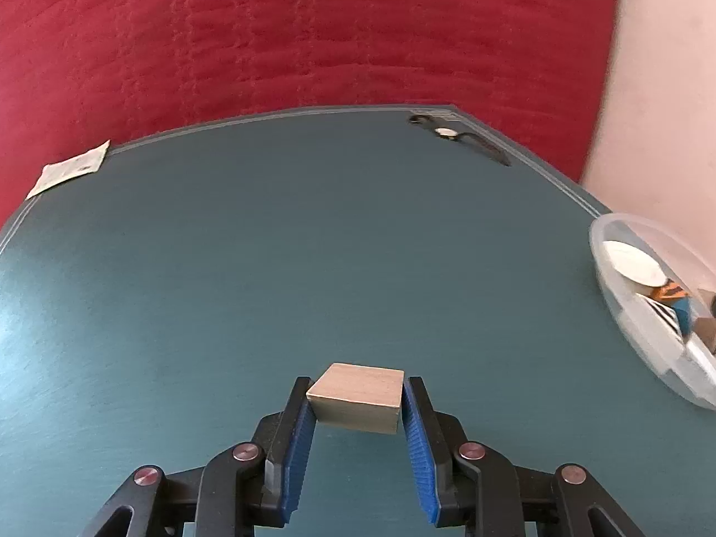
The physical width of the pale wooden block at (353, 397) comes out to 3.1 centimetres.
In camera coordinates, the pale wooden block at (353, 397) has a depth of 10.8 centimetres.
